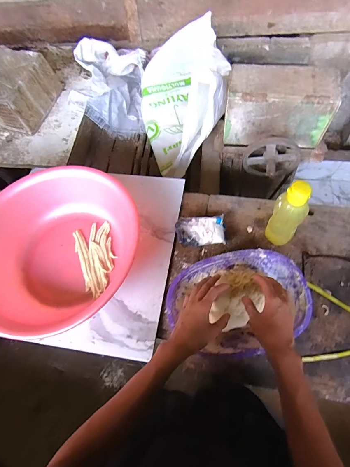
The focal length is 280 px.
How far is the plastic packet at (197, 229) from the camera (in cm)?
74.7
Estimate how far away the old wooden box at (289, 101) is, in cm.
99.2
